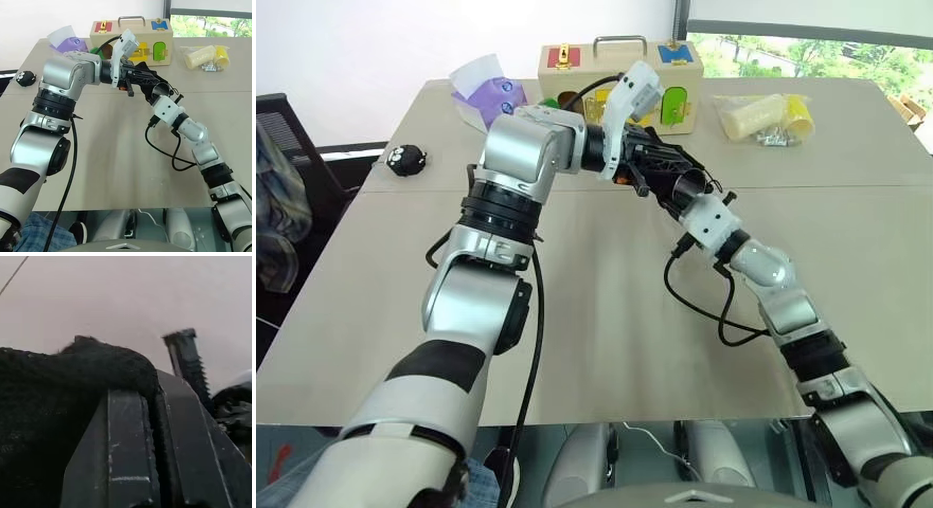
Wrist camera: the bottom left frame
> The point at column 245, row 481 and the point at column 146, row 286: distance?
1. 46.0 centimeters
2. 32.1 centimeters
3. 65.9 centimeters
2
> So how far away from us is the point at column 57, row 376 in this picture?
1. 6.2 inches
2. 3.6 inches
2
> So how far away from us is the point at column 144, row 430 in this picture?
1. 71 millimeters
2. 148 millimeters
1
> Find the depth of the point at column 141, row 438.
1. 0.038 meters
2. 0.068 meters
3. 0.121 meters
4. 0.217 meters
2
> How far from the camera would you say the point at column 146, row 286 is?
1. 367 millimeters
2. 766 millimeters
1
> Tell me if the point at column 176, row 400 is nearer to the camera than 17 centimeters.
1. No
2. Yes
2
